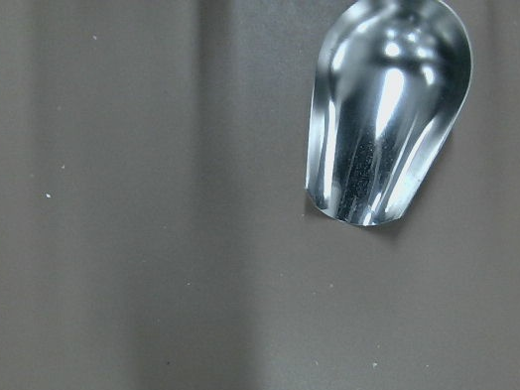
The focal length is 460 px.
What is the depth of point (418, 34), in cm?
29.7
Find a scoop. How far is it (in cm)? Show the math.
Location: (393, 74)
Edge pixels: (313, 100), (454, 121)
Apparent size = sqrt((454 - 313)^2 + (121 - 100)^2) = 143 px
Real size: about 9.4 cm
Depth = focal length * real size / apparent size = 460 * 9.4 / 143 = 30.2 cm
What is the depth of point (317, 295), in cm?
32.9
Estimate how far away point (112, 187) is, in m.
0.332
